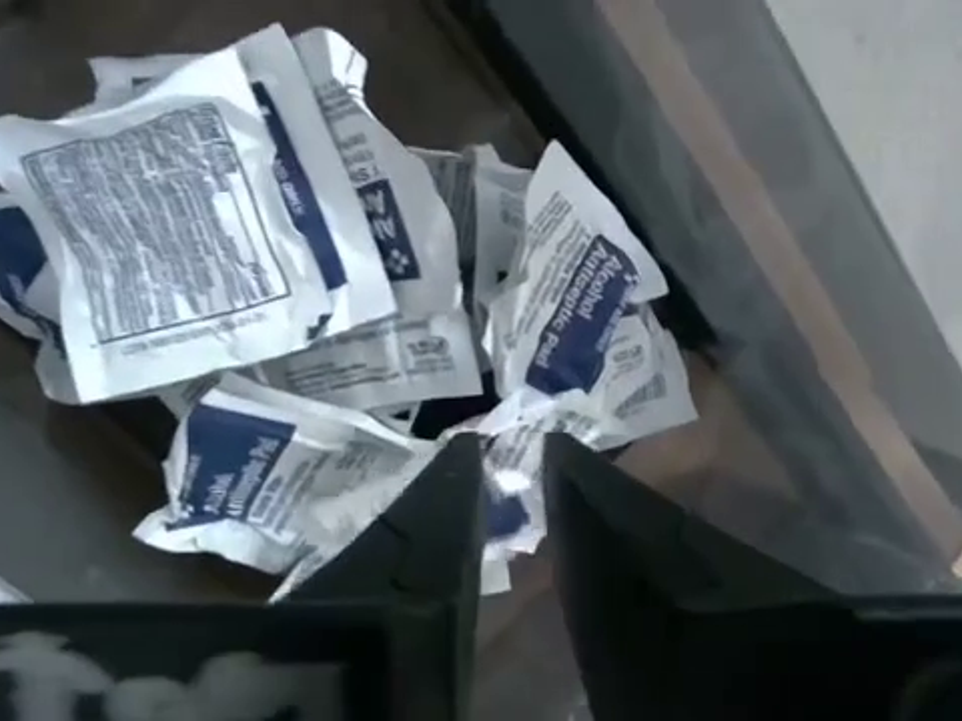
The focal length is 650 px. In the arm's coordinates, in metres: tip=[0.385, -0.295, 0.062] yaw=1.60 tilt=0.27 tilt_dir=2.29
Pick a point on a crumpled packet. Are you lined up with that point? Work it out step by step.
Crumpled packet: at (516, 459)
Spot straight below the gripper: (483, 418)
Gap right in the image ≈ 0.008 m
Gap up in the image ≈ -0.010 m
Image right, in the arm's axes = (cos(yaw), sin(yaw)) = (cos(1.60), sin(1.60)) = (-0.029, 1.000)
Image up, in the arm's axes = (-sin(yaw), cos(yaw)) = (-1.000, -0.029)
Move = gap right · image right + gap up · image up = 0.008 · (-0.029, 1.000) + (-0.010) · (-1.000, -0.029) = (0.010, 0.008) m
Target = tip + move = (0.385, -0.295) + (0.010, 0.008) = (0.395, -0.287) m
Distance to move = √(0.010² + 0.008²) = 0.013 m
Lined up (within 0.02 m)? 0.013 < 0.02, so yes
